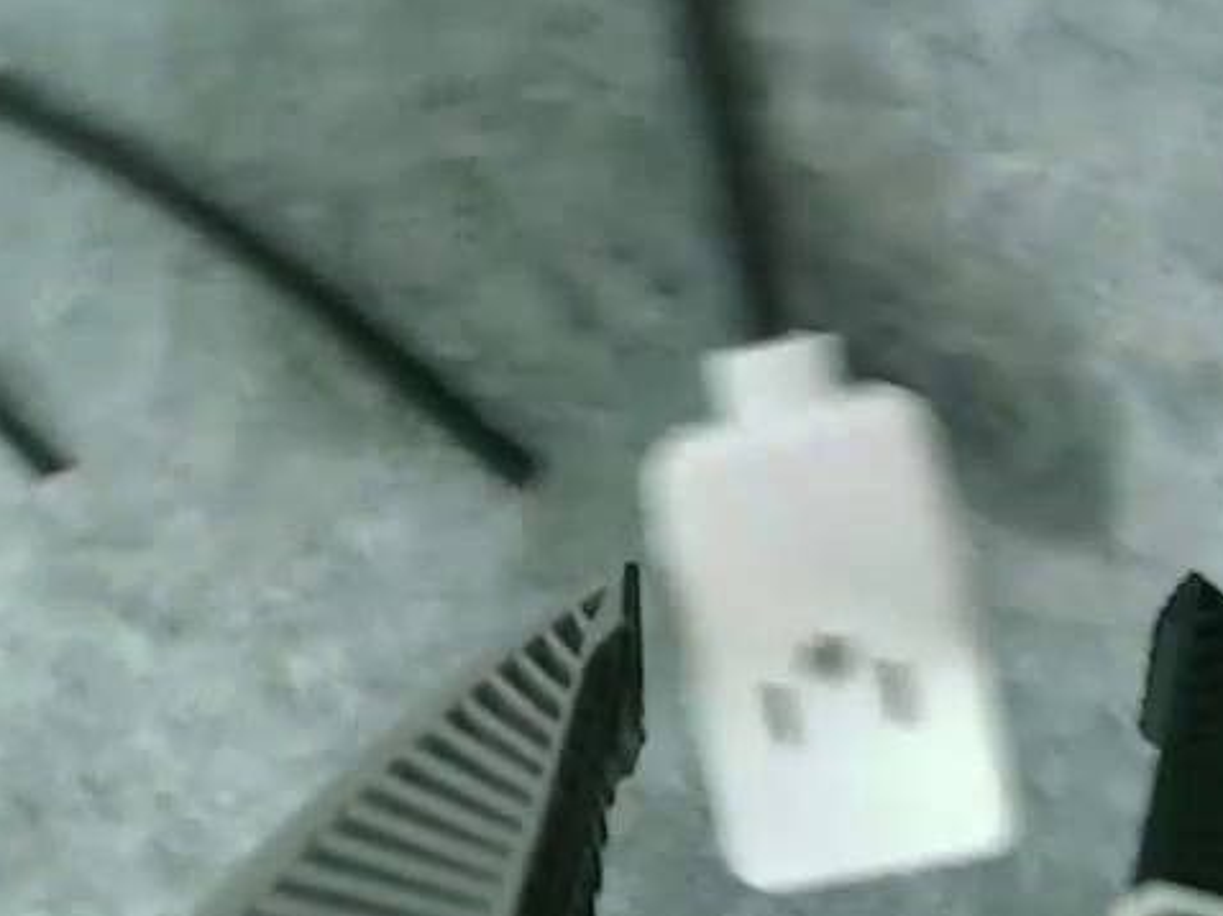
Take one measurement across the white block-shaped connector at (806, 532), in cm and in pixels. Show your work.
Real size ≈ 5.8 cm
Edges: (763, 346), (887, 874)
Apparent size = √((887 − 763)² + (874 − 346)²) = 542 px
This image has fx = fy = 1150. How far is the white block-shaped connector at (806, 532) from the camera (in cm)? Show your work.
Distance = focal length × real size ÷ apparent size = 1150 × 5.8 ÷ 542 = 12.3 cm
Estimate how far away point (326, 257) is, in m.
0.134
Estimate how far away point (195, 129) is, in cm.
13.1
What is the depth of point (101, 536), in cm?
14.6
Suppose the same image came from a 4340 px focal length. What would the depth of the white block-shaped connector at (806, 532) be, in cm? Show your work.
Distance = focal length × real size ÷ apparent size = 4340 × 5.8 ÷ 542 = 46.4 cm
